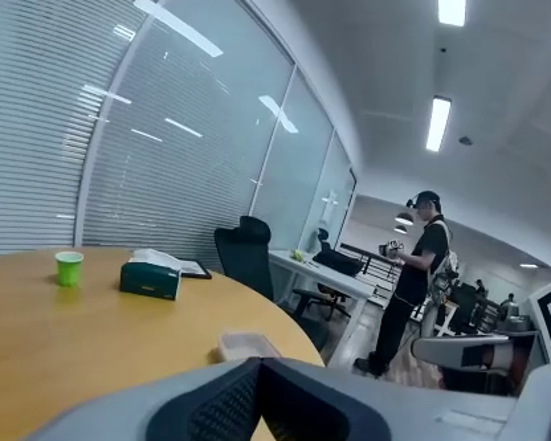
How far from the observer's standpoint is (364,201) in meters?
4.362

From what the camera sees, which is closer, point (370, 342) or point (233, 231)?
point (233, 231)

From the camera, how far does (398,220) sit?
4.202m

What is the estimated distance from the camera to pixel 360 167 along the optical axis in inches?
157.30

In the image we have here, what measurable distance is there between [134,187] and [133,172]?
6.7 cm

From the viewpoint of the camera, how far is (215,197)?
1234 millimetres

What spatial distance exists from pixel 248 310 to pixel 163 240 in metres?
0.682

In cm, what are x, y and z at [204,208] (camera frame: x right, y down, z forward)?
(-42.4, -8.1, 117.8)

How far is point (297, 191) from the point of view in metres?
2.113

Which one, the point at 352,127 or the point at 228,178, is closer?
the point at 228,178

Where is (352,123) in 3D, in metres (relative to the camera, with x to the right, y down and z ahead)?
(1.211, -1.542, 3.054)

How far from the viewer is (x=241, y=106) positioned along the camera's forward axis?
48.90 inches

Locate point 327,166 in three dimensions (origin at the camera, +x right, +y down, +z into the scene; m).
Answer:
(0.684, -0.721, 2.653)

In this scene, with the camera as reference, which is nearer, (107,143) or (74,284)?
(74,284)

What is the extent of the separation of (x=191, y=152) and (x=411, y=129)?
3579 millimetres

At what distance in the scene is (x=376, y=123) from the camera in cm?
327.0

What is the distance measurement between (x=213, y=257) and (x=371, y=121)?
3.445 metres

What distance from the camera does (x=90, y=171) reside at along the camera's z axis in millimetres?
634

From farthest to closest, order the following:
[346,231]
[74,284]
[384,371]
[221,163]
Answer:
[346,231] → [384,371] → [221,163] → [74,284]

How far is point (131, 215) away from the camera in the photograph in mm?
817

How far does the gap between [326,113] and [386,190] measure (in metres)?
2.433

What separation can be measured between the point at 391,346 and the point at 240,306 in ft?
5.467

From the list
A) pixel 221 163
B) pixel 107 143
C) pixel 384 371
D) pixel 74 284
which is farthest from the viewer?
pixel 384 371
